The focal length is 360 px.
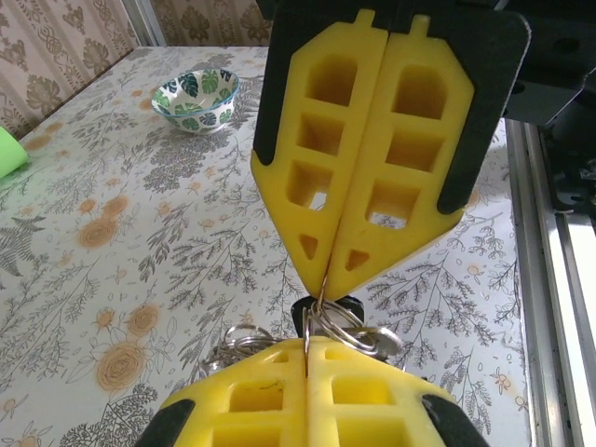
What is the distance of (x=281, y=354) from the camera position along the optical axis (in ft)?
0.268

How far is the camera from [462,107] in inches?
2.88

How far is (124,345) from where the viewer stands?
1.025 feet

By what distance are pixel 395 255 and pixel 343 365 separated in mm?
27

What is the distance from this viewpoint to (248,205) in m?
0.411

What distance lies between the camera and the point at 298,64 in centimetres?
8.2

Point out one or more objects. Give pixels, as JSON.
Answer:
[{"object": "keyring", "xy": [359, 332]}]

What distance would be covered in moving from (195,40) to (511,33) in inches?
33.88

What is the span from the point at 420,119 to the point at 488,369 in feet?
0.838

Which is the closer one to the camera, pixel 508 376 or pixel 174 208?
pixel 508 376

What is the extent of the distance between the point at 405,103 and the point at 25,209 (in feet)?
1.723

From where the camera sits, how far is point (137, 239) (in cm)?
39.6

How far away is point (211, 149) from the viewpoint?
0.491 meters

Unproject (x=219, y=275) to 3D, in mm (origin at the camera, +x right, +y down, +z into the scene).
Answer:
(-79, 49, 351)

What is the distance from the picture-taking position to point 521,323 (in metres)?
0.284

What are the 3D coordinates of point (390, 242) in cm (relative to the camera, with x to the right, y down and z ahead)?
(2.0, 0.4, 8.3)

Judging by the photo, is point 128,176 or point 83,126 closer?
point 128,176

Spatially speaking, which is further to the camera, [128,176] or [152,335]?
[128,176]
